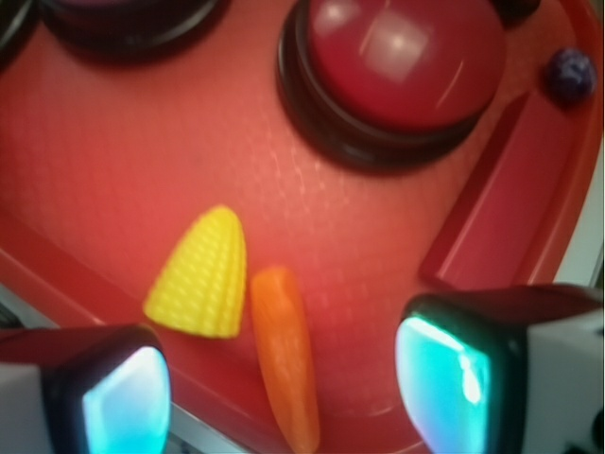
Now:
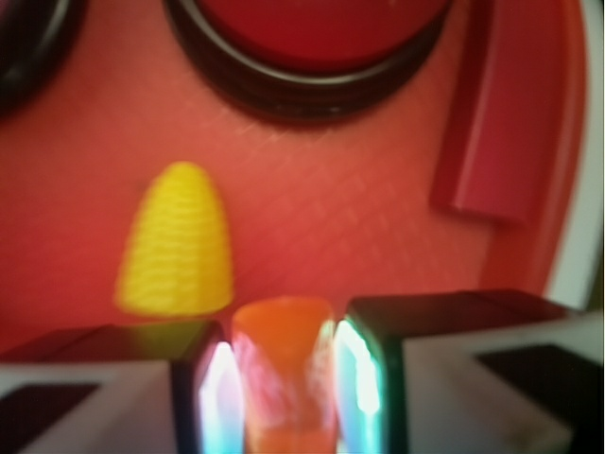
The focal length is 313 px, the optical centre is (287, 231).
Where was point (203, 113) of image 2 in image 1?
[272, 127]
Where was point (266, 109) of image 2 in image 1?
[321, 140]
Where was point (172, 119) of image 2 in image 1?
[246, 122]
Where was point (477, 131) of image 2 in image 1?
[475, 217]
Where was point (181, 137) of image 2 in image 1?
[247, 137]
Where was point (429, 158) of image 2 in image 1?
[431, 229]
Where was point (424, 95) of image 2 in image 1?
[441, 180]
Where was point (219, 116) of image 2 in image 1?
[282, 135]
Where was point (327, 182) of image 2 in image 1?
[345, 215]
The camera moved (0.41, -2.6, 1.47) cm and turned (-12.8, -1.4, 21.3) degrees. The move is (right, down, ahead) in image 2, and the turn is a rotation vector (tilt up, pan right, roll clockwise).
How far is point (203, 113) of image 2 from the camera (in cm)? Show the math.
Match in image 1: (272, 127)
Lens distortion: small
With the camera's turn undone = (272, 127) rotated by (12.8, 1.4, -21.3) degrees = (224, 57)
Disparity in y = 57 - 113 = -56 px
Pixels from centre = 57 - 231 = -174 px
Depth = (focal length * move down - pixels from centre * move ahead) / disparity = (313 * (-2.6) - (-174) * 1.47) / (-56) = (-813.8 - (-255.78)) / (-56) = -558.02 / (-56) = 10.0 cm
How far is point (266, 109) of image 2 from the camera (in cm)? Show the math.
Match in image 1: (321, 140)
Lens distortion: small
With the camera's turn undone = (321, 140) rotated by (12.8, 1.4, -21.3) degrees = (280, 50)
Disparity in y = 50 - 109 = -59 px
Pixels from centre = 50 - 231 = -181 px
Depth = (focal length * move down - pixels from centre * move ahead) / disparity = (313 * (-2.6) - (-181) * 1.47) / (-59) = (-813.8 - (-266.07)) / (-59) = -547.73 / (-59) = 9.3 cm
